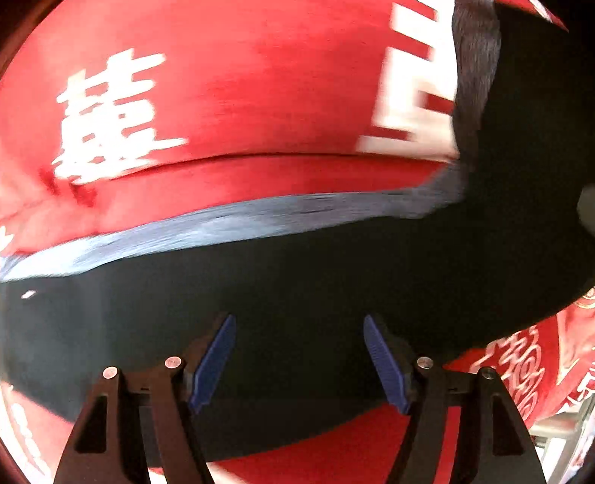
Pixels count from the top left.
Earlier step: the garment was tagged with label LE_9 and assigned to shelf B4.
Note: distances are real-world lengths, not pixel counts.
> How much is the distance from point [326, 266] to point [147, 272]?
About 13.6 cm.
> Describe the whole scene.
A black piece of fabric with a grey edge band lies over a red surface decorated with white character-like designs. Two dark gripper fingers with blue pads reach in from the bottom of the view.
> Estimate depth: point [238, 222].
About 17.2 cm.
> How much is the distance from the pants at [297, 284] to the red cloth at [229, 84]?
About 15.7 cm.
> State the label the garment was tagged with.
LE_9
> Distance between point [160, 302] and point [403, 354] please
About 15.4 cm.
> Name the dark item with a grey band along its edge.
a black piece of fabric, likely clothing
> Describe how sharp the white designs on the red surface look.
somewhat blurry
